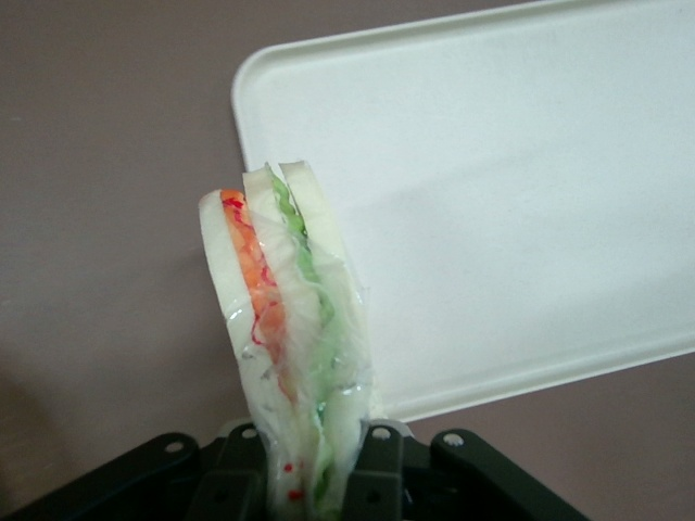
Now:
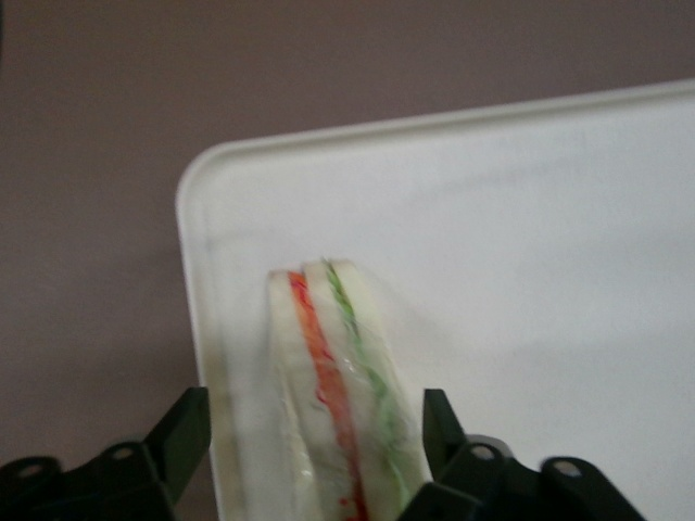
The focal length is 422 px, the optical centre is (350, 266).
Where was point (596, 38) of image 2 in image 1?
out of view
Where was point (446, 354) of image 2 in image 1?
[454, 214]
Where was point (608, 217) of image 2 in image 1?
[575, 97]
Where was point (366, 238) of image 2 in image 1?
[384, 122]
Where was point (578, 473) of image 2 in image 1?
on the gripper
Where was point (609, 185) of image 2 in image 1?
[575, 70]
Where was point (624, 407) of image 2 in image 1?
[593, 247]
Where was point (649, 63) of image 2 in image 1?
out of view
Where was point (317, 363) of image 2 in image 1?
moved
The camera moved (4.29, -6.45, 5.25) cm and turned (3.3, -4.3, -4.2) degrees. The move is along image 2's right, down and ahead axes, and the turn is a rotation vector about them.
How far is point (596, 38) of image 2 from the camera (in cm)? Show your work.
Match in image 1: out of view, so can't triangulate
Depth by eye ≈ 25.3 cm
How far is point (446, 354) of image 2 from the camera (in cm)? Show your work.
Match in image 1: (454, 214)
Lens distortion: small
Corrected for the turn = (454, 214) rotated by (-3.3, 4.3, 4.2) degrees = (490, 247)
Disparity in y = 247 - 354 = -107 px
Pixels from centre = 247 - 266 = -19 px
Depth = (focal length * move down - pixels from centre * move ahead) / disparity = (422 * (-6.45) - (-19) * 5.25) / (-107) = (-2721.9 - (-99.75)) / (-107) = -2622.15 / (-107) = 24.5 cm
